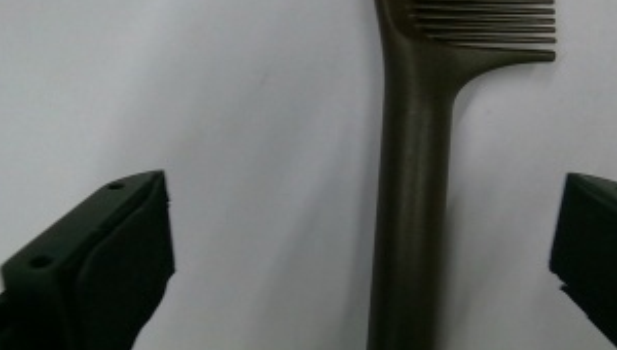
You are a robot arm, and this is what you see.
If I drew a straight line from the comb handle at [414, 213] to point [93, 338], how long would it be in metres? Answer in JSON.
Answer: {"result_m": 0.080}
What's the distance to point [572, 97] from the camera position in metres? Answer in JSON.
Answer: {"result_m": 0.122}
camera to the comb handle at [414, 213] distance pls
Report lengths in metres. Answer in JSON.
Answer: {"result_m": 0.118}
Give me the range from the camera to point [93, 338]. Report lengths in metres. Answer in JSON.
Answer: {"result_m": 0.067}
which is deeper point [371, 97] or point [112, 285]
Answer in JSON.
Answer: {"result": "point [371, 97]"}
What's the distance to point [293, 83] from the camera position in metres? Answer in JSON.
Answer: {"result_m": 0.137}
